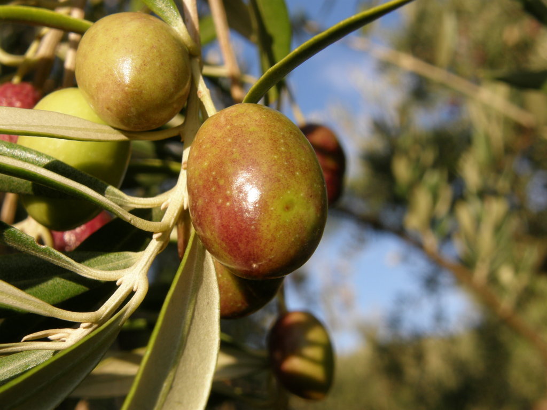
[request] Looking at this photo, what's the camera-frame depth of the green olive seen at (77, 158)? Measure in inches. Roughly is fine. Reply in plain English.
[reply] The green olive seen at (77, 158) sits 5 in from the camera.
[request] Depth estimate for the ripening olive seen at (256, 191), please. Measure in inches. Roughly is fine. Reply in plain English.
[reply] The estimated depth of the ripening olive seen at (256, 191) from the camera is 4 in.
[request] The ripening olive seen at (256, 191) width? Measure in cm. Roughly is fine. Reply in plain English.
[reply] In reality, the ripening olive seen at (256, 191) is 2 cm wide.
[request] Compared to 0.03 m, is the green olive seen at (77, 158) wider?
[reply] Nope.
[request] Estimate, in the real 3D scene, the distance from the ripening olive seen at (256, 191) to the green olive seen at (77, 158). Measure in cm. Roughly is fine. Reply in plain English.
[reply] The estimated distance from the green olive seen at (77, 158) to the ripening olive seen at (256, 191) is 3 cm.
